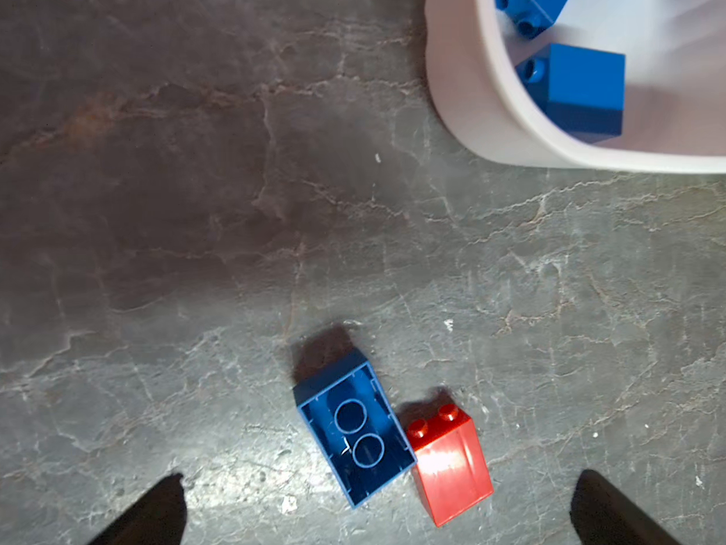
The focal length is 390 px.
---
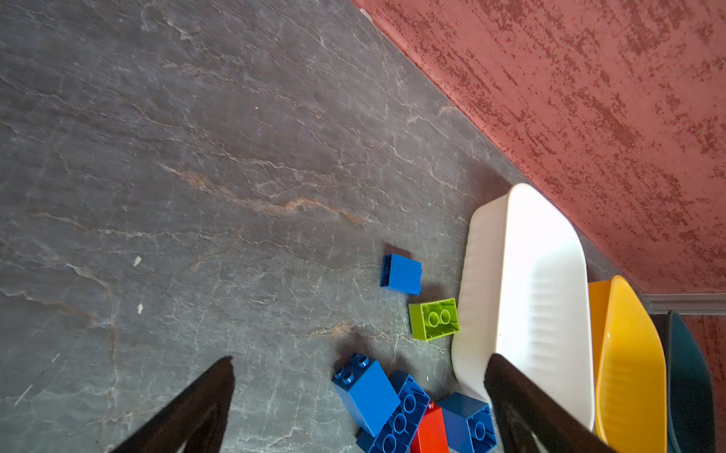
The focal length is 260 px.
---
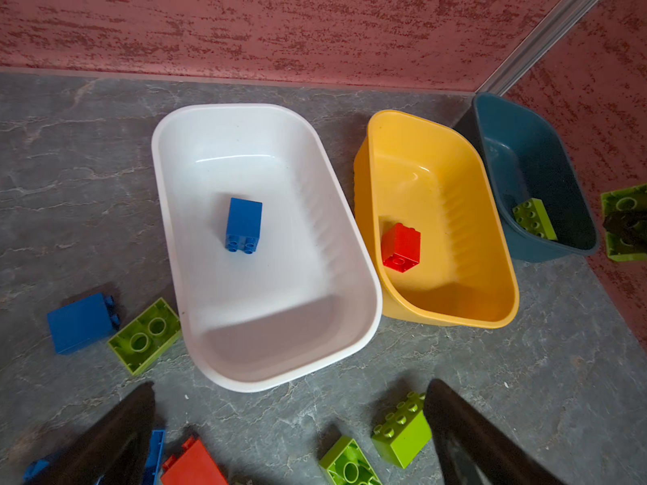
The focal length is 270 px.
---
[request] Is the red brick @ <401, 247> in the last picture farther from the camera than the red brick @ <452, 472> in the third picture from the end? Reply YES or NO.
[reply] YES
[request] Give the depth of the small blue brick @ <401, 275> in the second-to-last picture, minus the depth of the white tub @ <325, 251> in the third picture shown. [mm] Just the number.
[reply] -48
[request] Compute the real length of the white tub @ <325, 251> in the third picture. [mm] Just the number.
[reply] 246
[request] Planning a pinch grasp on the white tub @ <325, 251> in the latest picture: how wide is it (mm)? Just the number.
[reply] 163
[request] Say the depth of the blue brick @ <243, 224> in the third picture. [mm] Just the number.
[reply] 262
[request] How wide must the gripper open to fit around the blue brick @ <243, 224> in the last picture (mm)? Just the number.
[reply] 32
